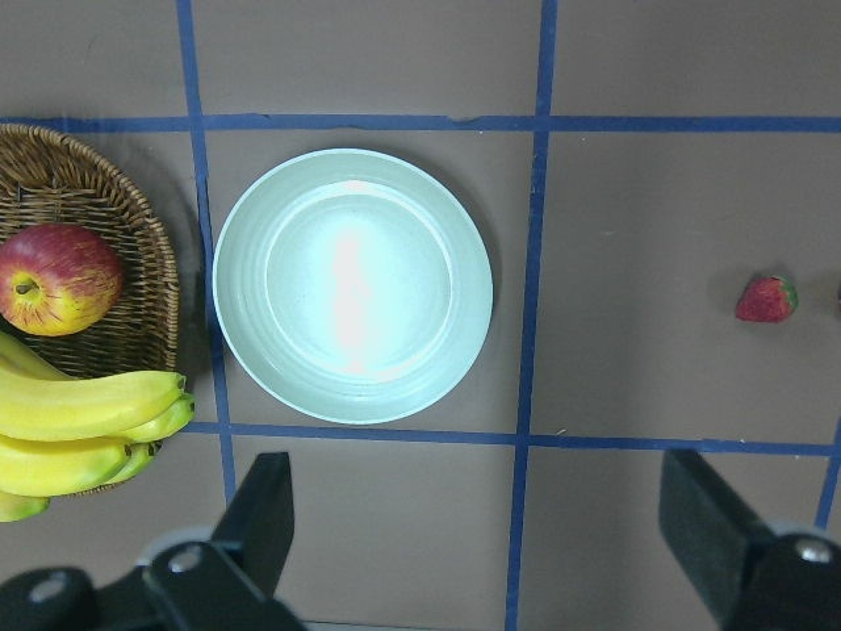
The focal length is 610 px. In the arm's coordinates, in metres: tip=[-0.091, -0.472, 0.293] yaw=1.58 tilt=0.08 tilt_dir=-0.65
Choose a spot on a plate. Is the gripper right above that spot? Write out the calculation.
Plate: pixel (355, 283)
Spot straight below the gripper: (476, 262)
Gap right in the picture ≈ -0.087 m
Gap up in the picture ≈ -0.017 m
Picture right, in the arm's axes = (cos(yaw), sin(yaw)) = (cos(1.58), sin(1.58)) = (-0.009, 1.000)
Picture up, in the arm's axes = (-sin(yaw), cos(yaw)) = (-1.000, -0.009)
Move = gap right × picture right + gap up × picture up = -0.087 × (-0.009, 1.000) + (-0.017) × (-1.000, -0.009) = (0.018, -0.087) m
Goal = tip + move = (-0.091, -0.472) + (0.018, -0.087) = (-0.073, -0.559) m
Distance to move = √(0.018² + (-0.087)²) = 0.089 m
Lined up (within 0.02 m)? 0.089 ≥ 0.02, so no
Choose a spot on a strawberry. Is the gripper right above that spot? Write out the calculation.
Strawberry: pixel (769, 299)
Spot straight below the gripper: (476, 262)
Gap right in the picture ≈ 0.197 m
Gap up in the picture ≈ -0.025 m
Picture right, in the arm's axes = (cos(yaw), sin(yaw)) = (cos(1.58), sin(1.58)) = (-0.009, 1.000)
Picture up, in the arm's axes = (-sin(yaw), cos(yaw)) = (-1.000, -0.009)
Move = gap right × picture right + gap up × picture up = 0.197 × (-0.009, 1.000) + (-0.025) × (-1.000, -0.009) = (0.023, 0.197) m
Goal = tip + move = (-0.091, -0.472) + (0.023, 0.197) = (-0.068, -0.275) m
Distance to move = √(0.023² + 0.197²) = 0.198 m
Lined up (within 0.02 m)? 0.198 ≥ 0.02, so no
